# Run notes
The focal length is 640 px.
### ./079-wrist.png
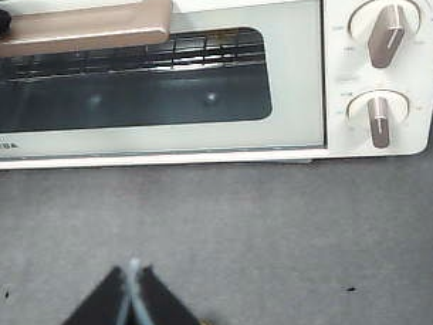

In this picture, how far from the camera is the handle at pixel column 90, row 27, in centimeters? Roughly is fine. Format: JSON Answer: {"answer_cm": 35}
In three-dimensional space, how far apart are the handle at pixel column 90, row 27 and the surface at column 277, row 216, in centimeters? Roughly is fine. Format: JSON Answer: {"answer_cm": 21}
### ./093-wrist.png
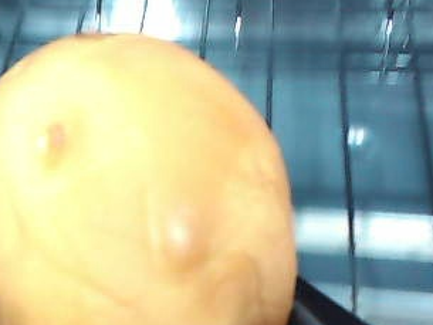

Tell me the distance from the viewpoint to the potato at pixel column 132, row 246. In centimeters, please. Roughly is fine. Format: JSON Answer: {"answer_cm": 9}
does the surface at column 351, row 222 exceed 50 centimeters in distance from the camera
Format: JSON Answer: {"answer": false}
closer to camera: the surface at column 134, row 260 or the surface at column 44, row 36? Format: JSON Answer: {"answer": "surface at column 134, row 260"}
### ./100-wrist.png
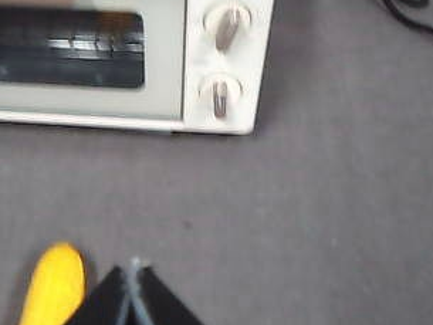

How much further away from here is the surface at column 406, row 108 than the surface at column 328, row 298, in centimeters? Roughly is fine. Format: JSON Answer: {"answer_cm": 15}
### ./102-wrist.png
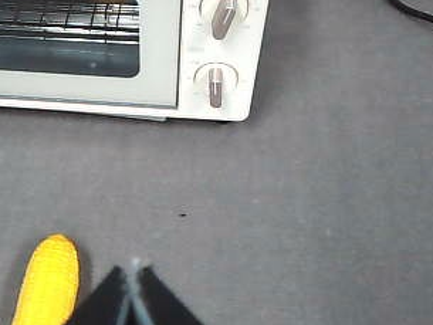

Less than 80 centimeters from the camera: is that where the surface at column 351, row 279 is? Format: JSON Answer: {"answer": true}
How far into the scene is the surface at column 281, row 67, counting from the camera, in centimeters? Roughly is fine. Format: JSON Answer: {"answer_cm": 68}
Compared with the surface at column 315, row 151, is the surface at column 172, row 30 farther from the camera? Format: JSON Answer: {"answer": false}
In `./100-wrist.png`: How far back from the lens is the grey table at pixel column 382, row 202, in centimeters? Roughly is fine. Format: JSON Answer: {"answer_cm": 59}
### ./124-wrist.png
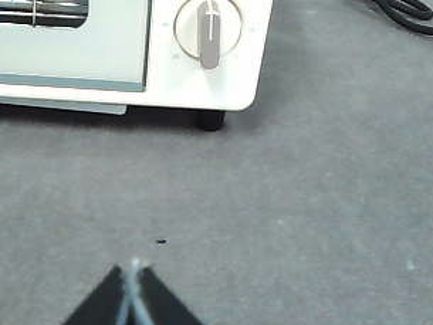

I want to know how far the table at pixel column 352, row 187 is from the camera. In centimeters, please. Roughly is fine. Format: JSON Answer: {"answer_cm": 38}
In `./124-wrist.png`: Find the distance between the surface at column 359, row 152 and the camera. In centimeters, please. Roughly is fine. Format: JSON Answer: {"answer_cm": 41}
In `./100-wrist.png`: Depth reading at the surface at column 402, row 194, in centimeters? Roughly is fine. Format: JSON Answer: {"answer_cm": 60}
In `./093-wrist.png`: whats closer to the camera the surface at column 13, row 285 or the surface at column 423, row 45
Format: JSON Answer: {"answer": "surface at column 13, row 285"}
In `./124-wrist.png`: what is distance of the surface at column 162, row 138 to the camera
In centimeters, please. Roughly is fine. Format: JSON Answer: {"answer_cm": 40}
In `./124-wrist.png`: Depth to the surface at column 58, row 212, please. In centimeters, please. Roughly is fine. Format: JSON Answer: {"answer_cm": 32}
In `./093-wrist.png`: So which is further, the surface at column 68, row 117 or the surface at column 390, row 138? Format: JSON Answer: {"answer": "surface at column 390, row 138"}
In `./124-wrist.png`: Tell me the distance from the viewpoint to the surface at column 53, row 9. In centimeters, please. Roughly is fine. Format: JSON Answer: {"answer_cm": 34}
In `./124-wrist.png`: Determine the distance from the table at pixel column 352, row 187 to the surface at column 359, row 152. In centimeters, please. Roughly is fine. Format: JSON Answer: {"answer_cm": 4}
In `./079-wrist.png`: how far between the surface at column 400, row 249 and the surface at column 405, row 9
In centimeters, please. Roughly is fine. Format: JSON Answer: {"answer_cm": 17}
